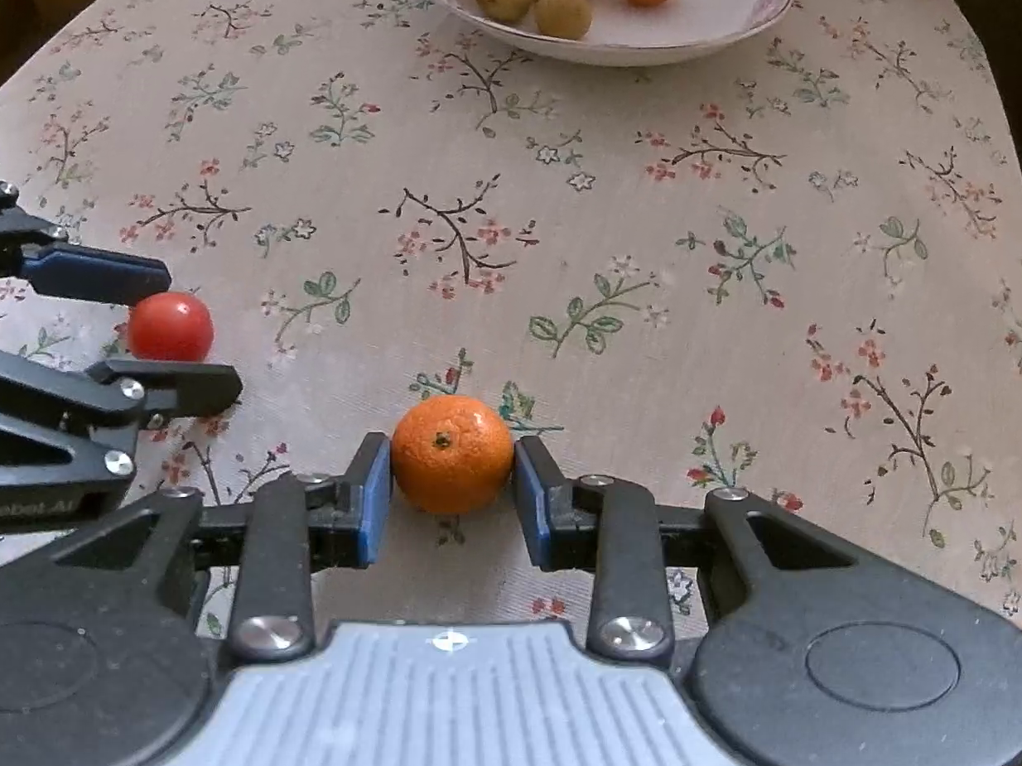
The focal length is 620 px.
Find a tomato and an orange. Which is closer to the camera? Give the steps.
Tomato: at (169, 325), depth: about 18.3 cm
Orange: at (451, 452), depth: about 13.4 cm
Comparison: 13.4 < 18.3
Closer to the camera: orange
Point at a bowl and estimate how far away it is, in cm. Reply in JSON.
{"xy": [732, 6], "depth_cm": 25.5}
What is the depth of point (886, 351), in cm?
16.9
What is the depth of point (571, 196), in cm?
22.1
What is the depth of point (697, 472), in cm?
16.2
